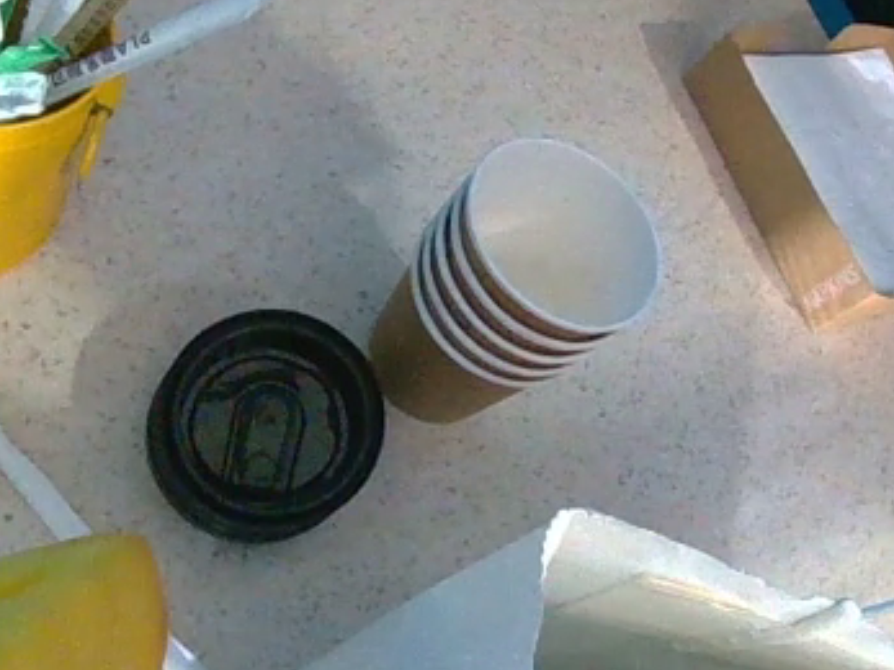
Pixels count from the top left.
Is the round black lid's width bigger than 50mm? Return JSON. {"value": true}
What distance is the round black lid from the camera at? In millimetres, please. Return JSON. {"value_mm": 415}
